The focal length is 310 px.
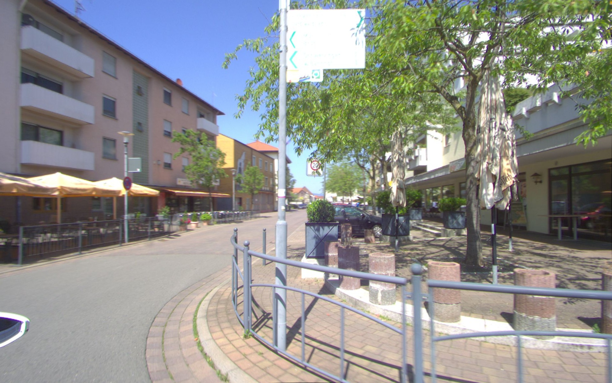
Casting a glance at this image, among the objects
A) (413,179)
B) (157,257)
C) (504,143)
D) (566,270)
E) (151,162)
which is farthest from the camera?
(151,162)

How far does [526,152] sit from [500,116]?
6.29 meters

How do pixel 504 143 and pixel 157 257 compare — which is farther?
pixel 157 257

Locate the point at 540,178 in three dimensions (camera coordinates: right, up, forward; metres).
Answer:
(9.20, 0.72, 12.30)

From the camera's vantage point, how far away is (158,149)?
2703cm

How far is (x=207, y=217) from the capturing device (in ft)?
74.8

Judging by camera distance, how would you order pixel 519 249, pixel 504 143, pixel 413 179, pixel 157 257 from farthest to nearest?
pixel 413 179 > pixel 157 257 > pixel 519 249 > pixel 504 143

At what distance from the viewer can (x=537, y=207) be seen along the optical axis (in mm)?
12497

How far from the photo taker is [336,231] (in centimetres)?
623

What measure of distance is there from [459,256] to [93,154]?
21151mm

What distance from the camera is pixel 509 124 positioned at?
4.96 m

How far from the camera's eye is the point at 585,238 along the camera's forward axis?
10.2m

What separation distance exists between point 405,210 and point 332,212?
16.2 feet

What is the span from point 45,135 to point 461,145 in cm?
2540

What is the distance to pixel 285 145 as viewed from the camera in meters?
3.19

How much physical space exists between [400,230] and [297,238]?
5642 millimetres

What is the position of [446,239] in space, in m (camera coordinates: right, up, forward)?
(4.79, -1.39, 10.72)

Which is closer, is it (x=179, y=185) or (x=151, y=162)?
(x=151, y=162)

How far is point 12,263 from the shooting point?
28.5 feet

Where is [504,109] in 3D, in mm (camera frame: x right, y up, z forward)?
(3102, 1322, 4911)

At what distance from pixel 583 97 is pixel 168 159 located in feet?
95.5

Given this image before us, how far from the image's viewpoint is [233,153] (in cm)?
4296

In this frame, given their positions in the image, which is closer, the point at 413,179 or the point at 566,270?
the point at 566,270
